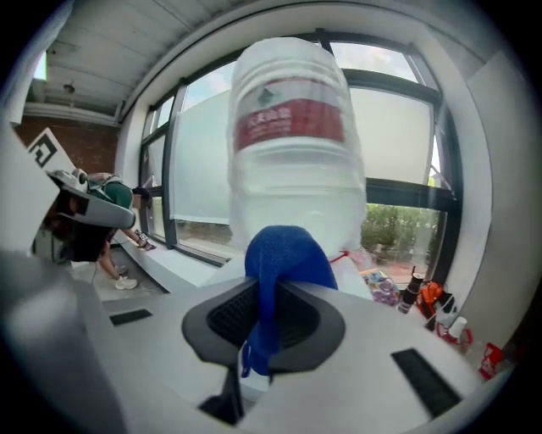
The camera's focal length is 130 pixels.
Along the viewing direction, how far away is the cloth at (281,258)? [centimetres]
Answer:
10.0 centimetres.
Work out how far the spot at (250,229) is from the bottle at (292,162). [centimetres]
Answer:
11.6 centimetres.
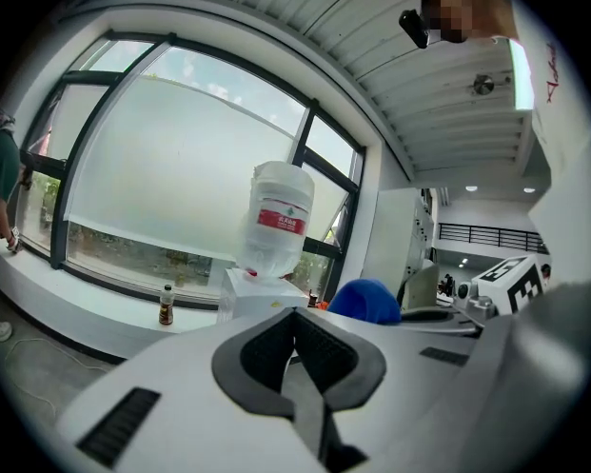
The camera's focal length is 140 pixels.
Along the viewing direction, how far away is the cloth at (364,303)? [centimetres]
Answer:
14.4 centimetres.
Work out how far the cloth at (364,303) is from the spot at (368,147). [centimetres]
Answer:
222.5 centimetres.
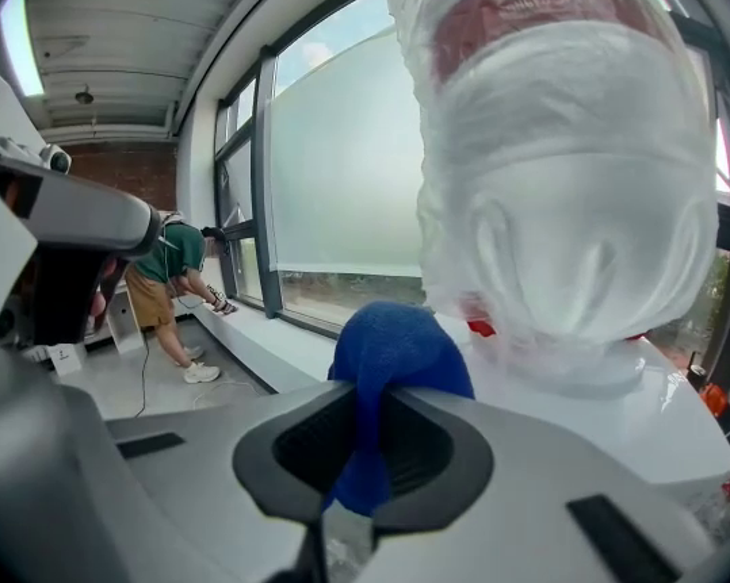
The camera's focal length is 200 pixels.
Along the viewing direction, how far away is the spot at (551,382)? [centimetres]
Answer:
10.5 centimetres.
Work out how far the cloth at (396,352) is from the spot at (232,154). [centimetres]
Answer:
236.7 centimetres.
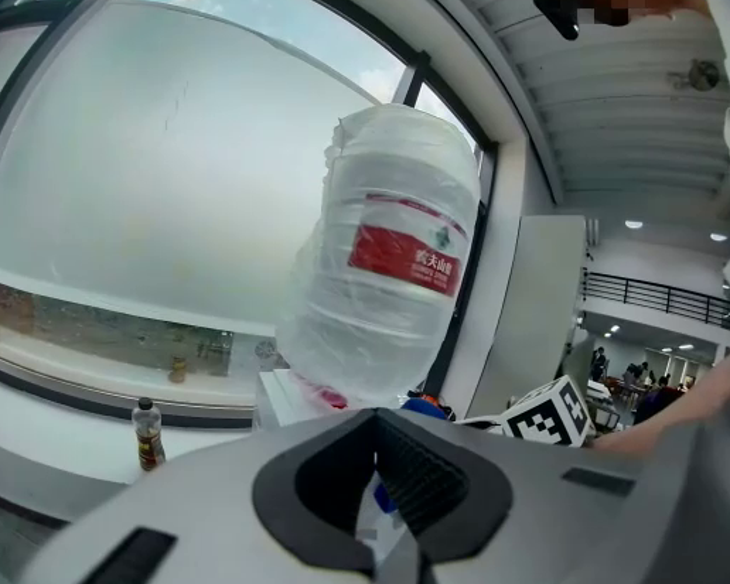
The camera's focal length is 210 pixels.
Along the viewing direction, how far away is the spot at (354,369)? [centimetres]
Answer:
25.5 centimetres.
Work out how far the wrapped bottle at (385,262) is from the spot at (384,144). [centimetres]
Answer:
15.9 centimetres.
